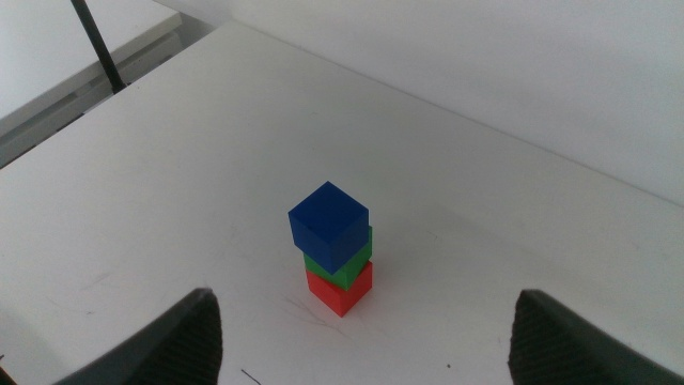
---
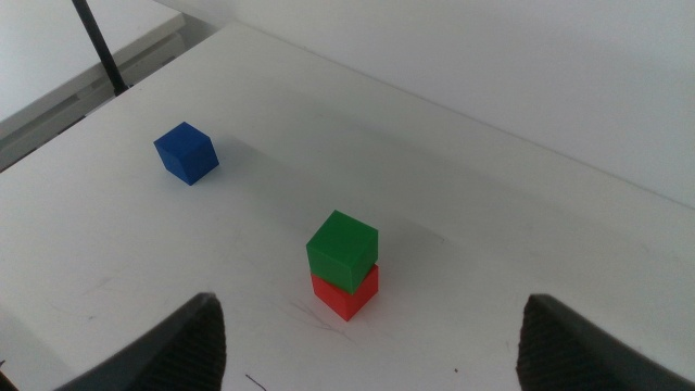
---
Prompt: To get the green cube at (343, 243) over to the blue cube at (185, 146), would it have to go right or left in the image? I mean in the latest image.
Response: Left

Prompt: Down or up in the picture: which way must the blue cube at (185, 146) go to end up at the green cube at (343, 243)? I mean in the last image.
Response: Down

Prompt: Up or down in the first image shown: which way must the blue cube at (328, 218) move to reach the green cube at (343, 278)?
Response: Down

